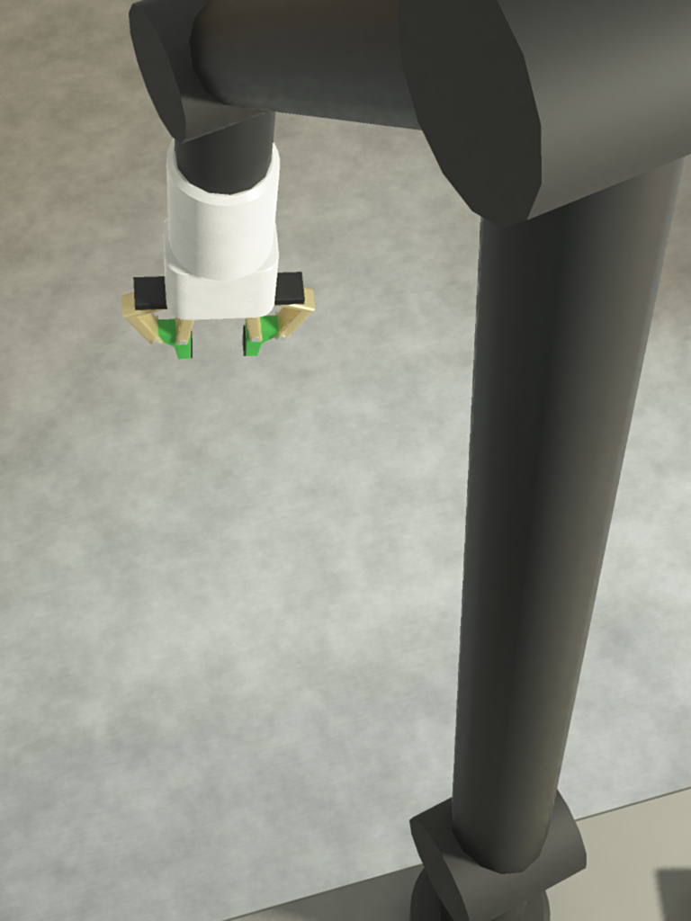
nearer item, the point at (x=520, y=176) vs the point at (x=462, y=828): the point at (x=520, y=176)
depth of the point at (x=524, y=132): 26.4 cm
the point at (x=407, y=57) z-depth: 30.1 cm
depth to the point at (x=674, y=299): 203.7 cm
